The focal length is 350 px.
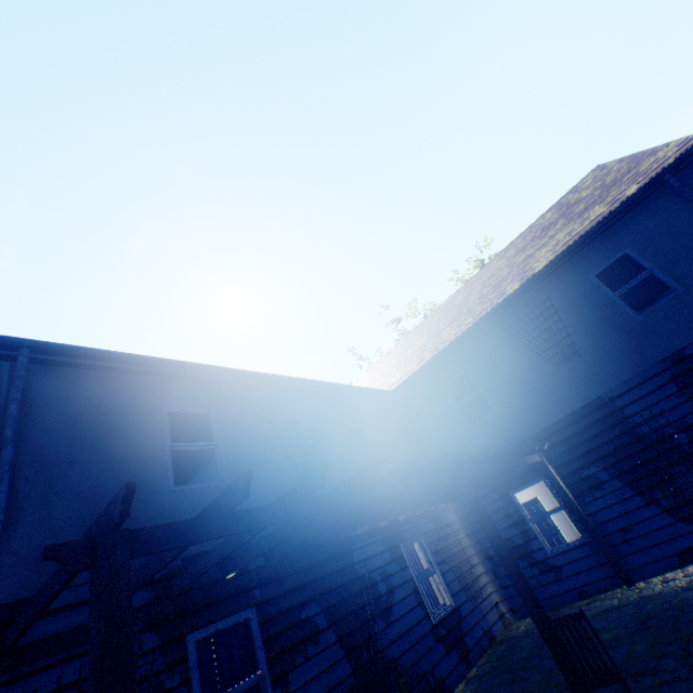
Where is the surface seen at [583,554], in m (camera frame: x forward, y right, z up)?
(8.14, 5.56, -4.90)

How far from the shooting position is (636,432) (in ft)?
25.9

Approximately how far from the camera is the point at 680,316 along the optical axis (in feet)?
25.4

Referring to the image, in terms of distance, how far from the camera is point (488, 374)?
33.9ft

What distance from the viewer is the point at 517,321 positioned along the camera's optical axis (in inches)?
396

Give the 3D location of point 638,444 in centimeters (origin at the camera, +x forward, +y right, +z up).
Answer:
(784, 660, -222)

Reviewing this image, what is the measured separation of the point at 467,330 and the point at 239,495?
928cm

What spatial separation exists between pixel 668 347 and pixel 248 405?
953 cm

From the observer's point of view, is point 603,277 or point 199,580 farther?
point 603,277

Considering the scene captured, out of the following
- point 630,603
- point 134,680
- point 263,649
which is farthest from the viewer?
point 630,603

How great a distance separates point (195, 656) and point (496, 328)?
9878 mm

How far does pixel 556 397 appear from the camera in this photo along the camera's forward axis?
357 inches

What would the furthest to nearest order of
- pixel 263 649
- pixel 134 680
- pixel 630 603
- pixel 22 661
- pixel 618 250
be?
pixel 618 250
pixel 630 603
pixel 263 649
pixel 22 661
pixel 134 680

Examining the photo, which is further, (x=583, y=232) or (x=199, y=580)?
(x=583, y=232)

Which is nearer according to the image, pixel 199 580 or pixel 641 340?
pixel 199 580

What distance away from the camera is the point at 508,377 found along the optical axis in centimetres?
995

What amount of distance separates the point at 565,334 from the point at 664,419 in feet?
9.02

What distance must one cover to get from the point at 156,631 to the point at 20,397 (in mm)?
3667

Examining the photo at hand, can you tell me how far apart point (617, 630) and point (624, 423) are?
419 cm

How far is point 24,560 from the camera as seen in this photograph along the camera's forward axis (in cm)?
401

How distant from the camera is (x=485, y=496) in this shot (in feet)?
32.1

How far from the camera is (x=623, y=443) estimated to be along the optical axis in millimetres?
7992

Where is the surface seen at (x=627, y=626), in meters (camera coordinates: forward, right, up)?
(5.78, 4.69, -4.67)
